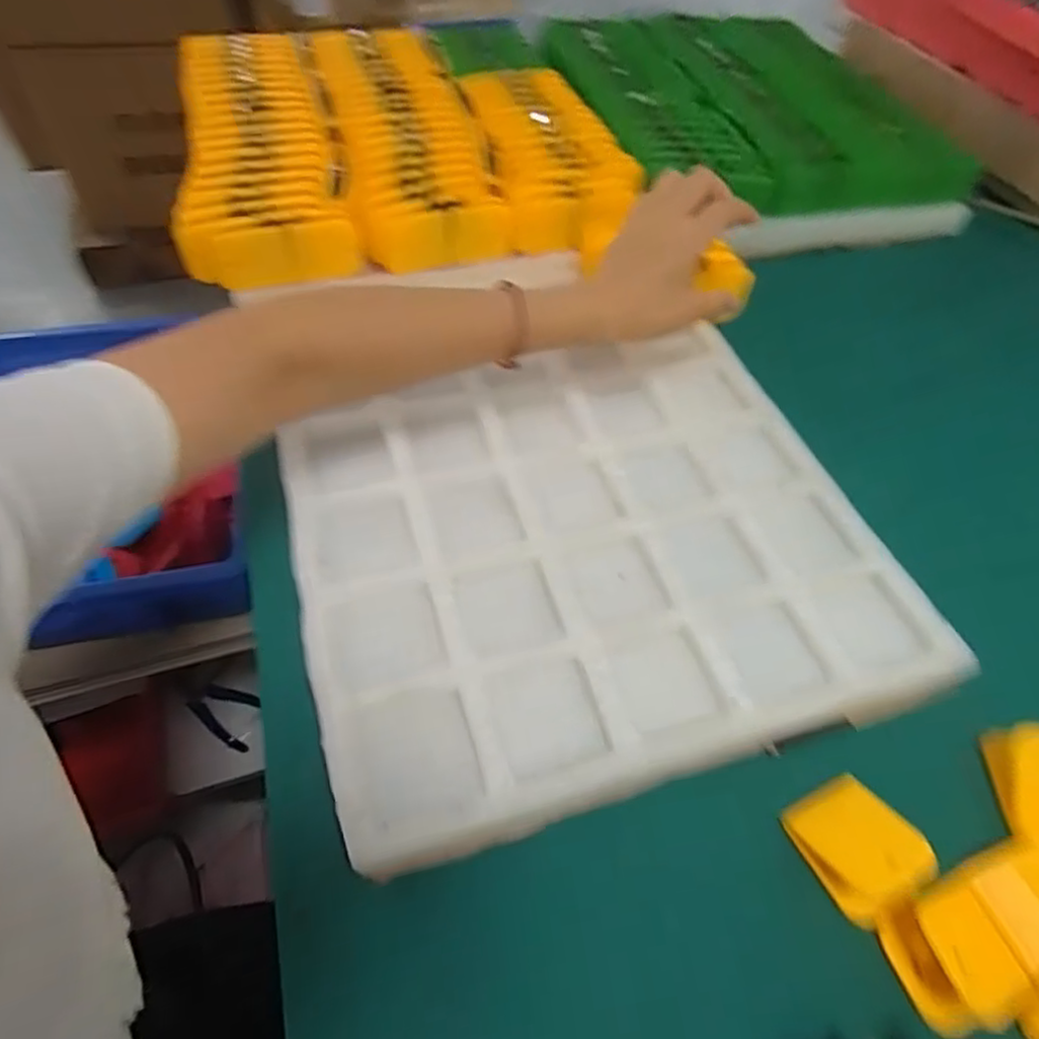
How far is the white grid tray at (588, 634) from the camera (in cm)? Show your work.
Edges: (340, 835), (960, 633)
Real size ≈ 41.2 cm
Apparent size = sqrt((960 - 340)^2 + (835 - 633)^2) = 652 px
Focal length ≈ 670 px
Distance = focal length * real size / apparent size = 670 * 41.2 / 652 = 42.3 cm
